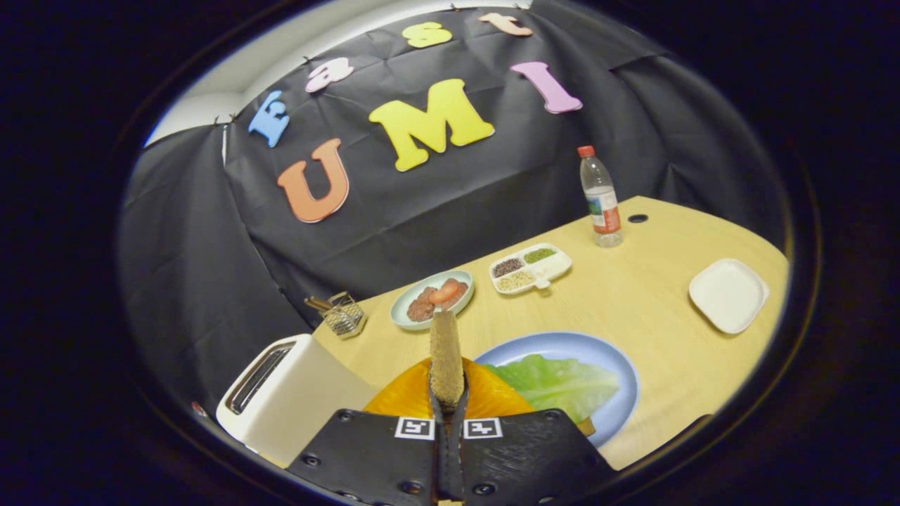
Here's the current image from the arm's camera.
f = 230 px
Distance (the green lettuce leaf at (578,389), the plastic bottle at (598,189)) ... 15.0 in
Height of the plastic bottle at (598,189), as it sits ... 8.9 in
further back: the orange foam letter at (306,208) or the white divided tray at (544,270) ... the orange foam letter
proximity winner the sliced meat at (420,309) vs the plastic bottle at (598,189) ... the plastic bottle
